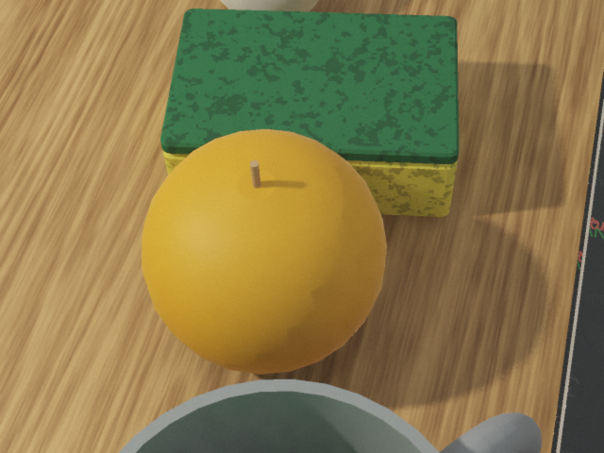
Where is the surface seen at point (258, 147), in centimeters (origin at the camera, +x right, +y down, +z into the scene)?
(-1.3, -2.4, 30.8)

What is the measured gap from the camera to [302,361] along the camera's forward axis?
312mm

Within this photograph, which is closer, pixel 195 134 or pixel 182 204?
pixel 182 204

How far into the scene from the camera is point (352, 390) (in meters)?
0.34

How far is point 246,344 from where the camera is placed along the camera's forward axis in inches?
11.81

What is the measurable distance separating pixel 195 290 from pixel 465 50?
18.5 centimetres

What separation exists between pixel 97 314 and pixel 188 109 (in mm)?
79

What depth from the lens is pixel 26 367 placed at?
13.67 inches

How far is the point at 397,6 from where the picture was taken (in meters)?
0.44

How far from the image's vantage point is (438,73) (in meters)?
0.36

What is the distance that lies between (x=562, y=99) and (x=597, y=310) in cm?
11.1

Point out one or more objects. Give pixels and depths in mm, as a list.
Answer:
- sponge (327, 93): 360 mm

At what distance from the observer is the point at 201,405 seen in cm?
23.3

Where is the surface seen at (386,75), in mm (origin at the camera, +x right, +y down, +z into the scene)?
(30, -54, 365)

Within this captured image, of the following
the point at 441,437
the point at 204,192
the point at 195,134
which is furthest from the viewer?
the point at 195,134

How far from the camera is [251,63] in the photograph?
37.0 cm

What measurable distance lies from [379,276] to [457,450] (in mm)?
86

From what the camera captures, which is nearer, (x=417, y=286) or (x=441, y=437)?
(x=441, y=437)
